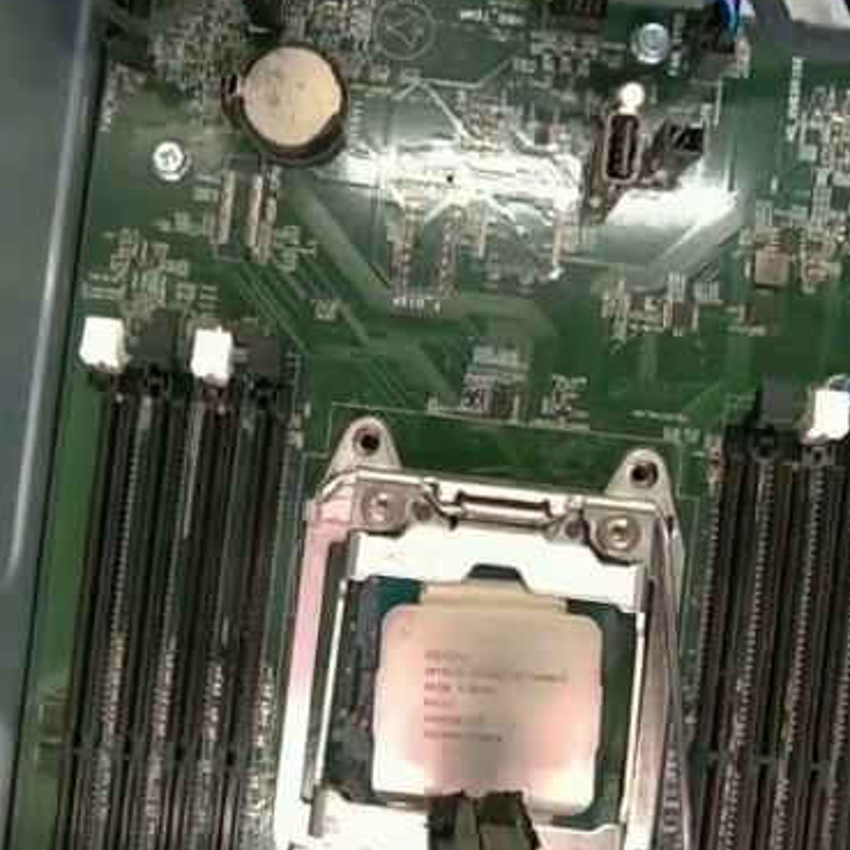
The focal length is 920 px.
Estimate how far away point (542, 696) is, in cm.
17.5
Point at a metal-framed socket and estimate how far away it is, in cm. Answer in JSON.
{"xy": [321, 657], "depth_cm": 18.0}
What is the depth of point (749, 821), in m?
0.181
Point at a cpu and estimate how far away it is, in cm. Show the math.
Location: (482, 692)
Endpoints: (377, 684), (601, 708)
Size in pixels = √((601 − 377)² + (708 − 684)²) = 225 px
Real size ≈ 4.3 cm
Depth = focal length × real size ÷ size in pixels = 920 × 4.3 ÷ 225 = 17.6 cm
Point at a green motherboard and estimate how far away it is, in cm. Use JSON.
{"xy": [448, 240], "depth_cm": 18.5}
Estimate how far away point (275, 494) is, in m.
0.182
